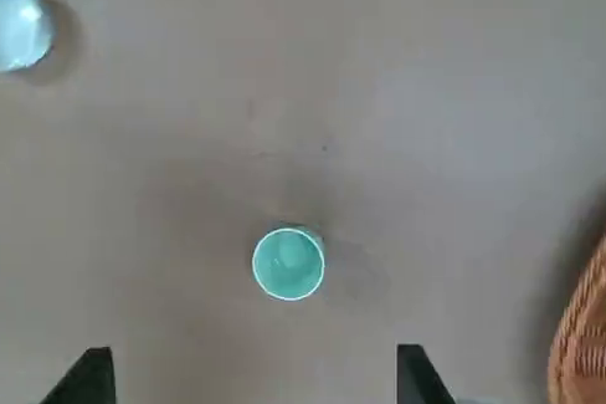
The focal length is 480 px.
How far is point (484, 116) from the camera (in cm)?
53.6
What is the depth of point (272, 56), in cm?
58.1
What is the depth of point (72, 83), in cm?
63.6
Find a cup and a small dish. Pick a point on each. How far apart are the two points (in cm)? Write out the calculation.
Cup: pixel (287, 264), depth ≈ 57.3 cm
Small dish: pixel (1, 21), depth ≈ 62.2 cm
Gap in the image plane ≈ 48.2 cm
Depth gap = 62.2 - 57.3 = 4.9 cm
Straight-line distance = √(gap in the image plane² + depth gap²) = √(48.2² + 4.9²) = 48.4 cm
